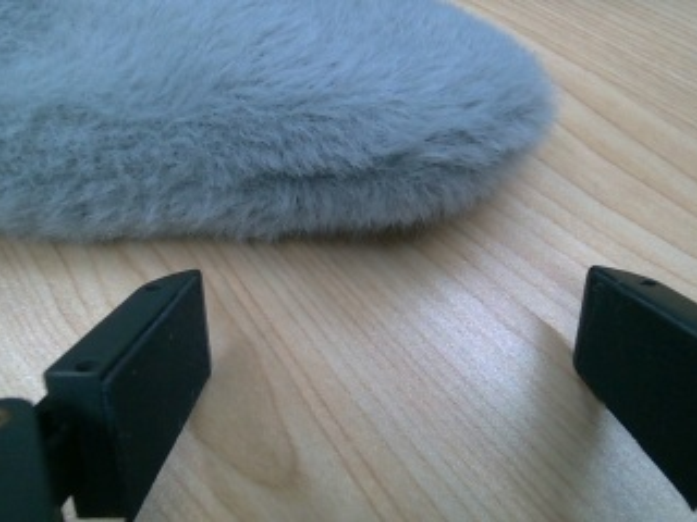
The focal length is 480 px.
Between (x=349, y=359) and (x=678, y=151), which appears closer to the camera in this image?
(x=349, y=359)

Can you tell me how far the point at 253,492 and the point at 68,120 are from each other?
0.085m

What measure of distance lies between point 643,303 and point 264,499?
0.246 ft

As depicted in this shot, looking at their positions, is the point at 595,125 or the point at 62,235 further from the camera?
the point at 595,125

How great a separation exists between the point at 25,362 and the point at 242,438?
0.169 ft

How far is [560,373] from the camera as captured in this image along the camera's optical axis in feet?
0.333

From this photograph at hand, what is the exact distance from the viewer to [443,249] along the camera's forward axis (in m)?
0.116

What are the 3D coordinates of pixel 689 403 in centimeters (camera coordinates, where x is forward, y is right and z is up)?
(6.5, 4.7, -2.0)

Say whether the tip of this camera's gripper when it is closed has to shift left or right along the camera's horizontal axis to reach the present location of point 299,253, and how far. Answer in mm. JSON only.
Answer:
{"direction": "left", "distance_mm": 21}

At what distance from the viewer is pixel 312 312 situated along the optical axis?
0.108 meters

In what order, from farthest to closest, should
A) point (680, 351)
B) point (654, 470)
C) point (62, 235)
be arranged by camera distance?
1. point (62, 235)
2. point (654, 470)
3. point (680, 351)

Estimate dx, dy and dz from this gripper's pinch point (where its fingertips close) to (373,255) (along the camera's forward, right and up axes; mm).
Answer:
(3, -3, 8)

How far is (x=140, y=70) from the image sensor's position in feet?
0.333

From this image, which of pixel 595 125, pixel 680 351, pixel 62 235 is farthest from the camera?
pixel 595 125

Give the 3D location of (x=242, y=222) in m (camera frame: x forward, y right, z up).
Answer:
(0.110, -0.025, 0.009)

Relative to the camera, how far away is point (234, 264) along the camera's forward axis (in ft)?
0.375

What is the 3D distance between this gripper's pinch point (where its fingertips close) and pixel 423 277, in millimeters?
9

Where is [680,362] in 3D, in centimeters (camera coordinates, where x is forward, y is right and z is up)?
(6.6, 4.7, -1.4)

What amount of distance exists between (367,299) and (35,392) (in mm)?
73

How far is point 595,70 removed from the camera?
0.147 metres

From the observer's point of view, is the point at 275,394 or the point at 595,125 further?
the point at 595,125

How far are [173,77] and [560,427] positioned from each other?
0.109m

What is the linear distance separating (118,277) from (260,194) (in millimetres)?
41

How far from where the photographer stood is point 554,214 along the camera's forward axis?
0.121m

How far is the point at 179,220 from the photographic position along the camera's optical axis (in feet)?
0.358

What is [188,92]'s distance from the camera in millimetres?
99

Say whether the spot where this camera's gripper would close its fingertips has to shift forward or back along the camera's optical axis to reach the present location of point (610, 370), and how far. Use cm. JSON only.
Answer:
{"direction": "back", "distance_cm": 3.2}
